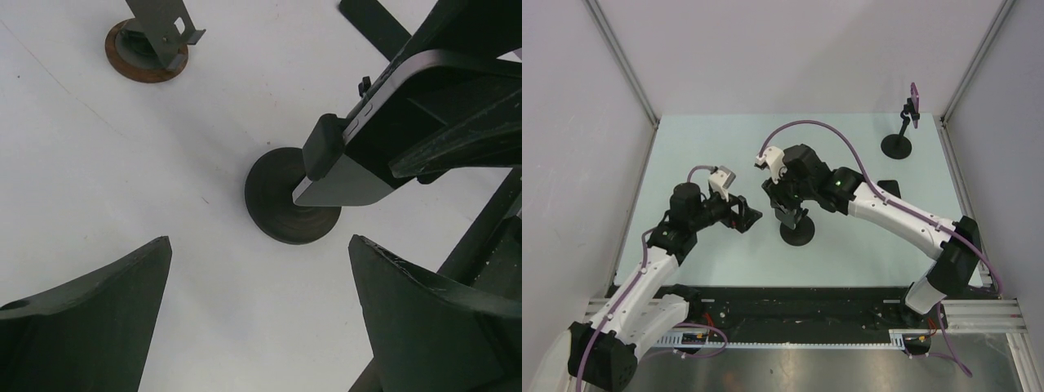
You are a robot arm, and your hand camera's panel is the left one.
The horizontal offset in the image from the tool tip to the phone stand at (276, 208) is 0.016 m right.
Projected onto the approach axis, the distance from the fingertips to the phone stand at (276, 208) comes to 0.128 m.
